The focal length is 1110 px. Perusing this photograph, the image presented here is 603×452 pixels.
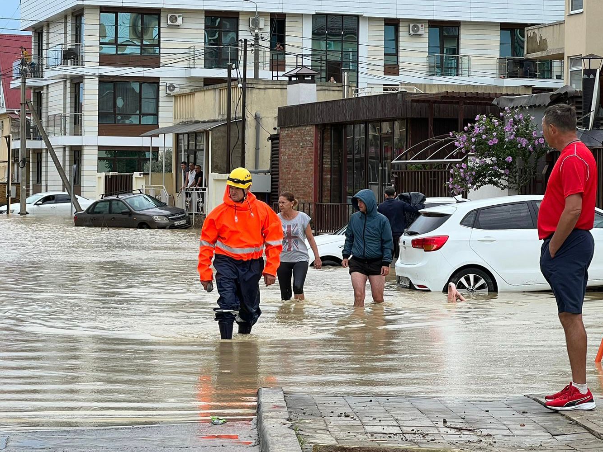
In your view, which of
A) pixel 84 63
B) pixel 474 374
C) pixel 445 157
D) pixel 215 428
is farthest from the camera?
pixel 84 63

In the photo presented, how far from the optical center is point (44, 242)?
3056 centimetres

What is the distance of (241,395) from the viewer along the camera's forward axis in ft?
25.7

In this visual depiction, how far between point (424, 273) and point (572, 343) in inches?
349

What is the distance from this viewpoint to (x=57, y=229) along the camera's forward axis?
3801cm

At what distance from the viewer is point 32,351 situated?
10.2 metres

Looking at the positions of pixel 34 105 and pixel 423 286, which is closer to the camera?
pixel 423 286

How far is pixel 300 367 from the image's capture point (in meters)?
9.25

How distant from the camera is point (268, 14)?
60871mm

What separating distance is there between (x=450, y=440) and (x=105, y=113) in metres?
56.0

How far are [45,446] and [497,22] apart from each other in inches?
2365

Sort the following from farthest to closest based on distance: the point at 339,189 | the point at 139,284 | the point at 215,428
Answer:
the point at 339,189, the point at 139,284, the point at 215,428

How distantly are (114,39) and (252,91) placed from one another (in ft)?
66.5

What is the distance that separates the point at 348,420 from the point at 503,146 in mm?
17242

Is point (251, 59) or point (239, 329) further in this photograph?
point (251, 59)

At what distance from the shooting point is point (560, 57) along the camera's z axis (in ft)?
153

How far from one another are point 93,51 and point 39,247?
33219 mm

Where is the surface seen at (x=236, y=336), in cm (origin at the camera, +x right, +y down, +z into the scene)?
(-66, 112, 1126)

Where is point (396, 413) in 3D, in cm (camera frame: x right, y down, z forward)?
(57, 113, 669)

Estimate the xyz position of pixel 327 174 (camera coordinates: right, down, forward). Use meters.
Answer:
(0.81, -1.61, 34.78)

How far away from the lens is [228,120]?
4063 centimetres

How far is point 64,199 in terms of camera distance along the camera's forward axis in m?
52.7
